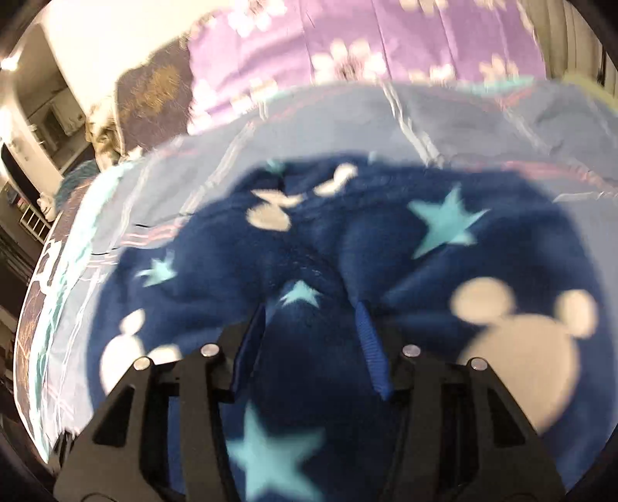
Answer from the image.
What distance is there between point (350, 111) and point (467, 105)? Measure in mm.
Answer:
267 mm.
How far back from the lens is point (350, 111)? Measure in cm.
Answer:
34 cm.
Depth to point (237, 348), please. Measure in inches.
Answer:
3 in.
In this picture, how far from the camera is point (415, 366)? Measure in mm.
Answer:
65 mm.
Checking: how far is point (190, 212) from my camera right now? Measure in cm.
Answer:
28 cm.
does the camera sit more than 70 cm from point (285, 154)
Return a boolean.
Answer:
False
